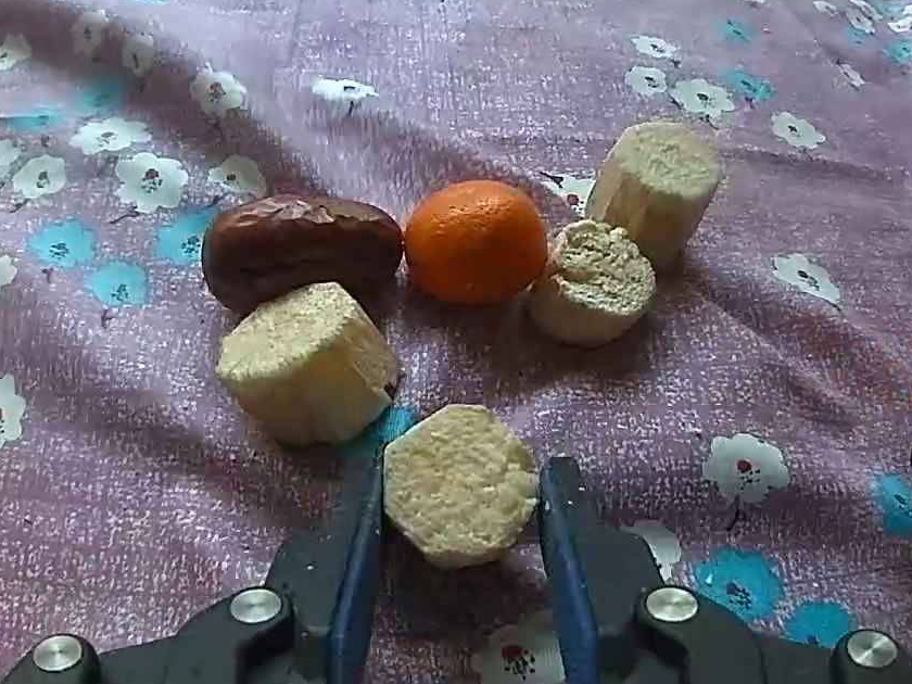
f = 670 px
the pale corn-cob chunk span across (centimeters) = 2.9
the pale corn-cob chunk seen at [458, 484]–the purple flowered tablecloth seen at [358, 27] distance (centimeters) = 19.8
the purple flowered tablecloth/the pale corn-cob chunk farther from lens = purple flowered tablecloth
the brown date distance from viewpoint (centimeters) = 15.3
